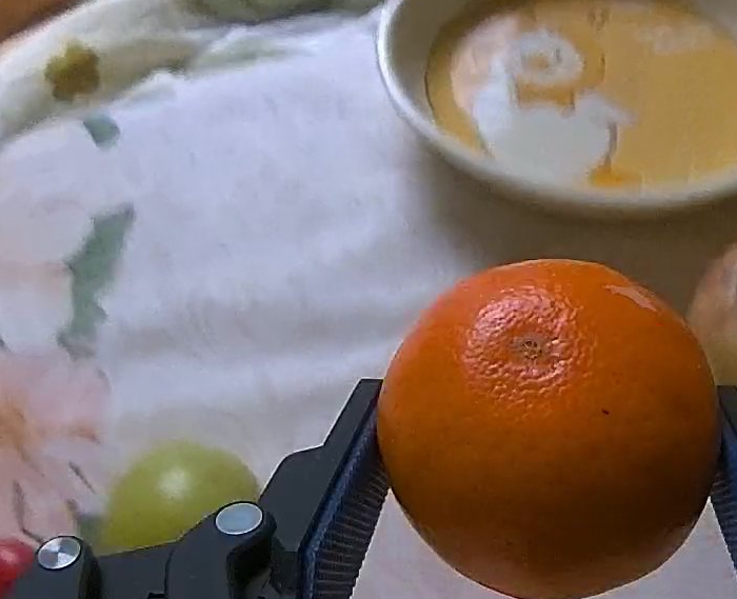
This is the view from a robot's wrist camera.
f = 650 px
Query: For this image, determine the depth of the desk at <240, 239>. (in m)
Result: Close to 0.268 m.
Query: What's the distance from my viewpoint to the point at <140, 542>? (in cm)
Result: Somewhere near 16.3 cm.
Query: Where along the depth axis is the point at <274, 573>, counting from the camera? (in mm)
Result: 77 mm, roughly.
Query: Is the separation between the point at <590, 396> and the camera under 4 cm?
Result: no
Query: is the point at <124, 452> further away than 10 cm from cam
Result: yes
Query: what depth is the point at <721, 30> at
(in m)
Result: Close to 0.278 m.
